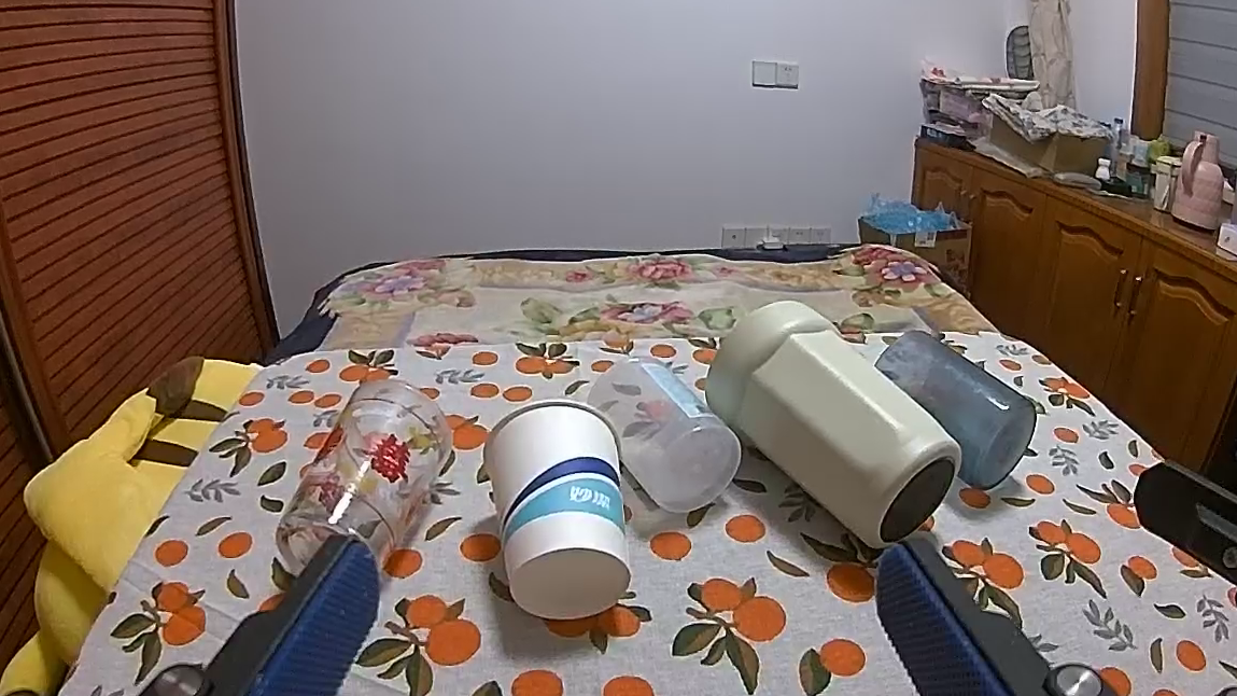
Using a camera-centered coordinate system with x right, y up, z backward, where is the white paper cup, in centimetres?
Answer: (-3.4, -4.0, -29.4)
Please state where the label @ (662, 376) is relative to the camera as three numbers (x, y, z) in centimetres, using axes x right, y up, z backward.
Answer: (1.8, -0.9, -37.2)
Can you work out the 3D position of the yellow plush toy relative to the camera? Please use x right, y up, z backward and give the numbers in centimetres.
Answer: (-44.6, -11.8, -40.5)
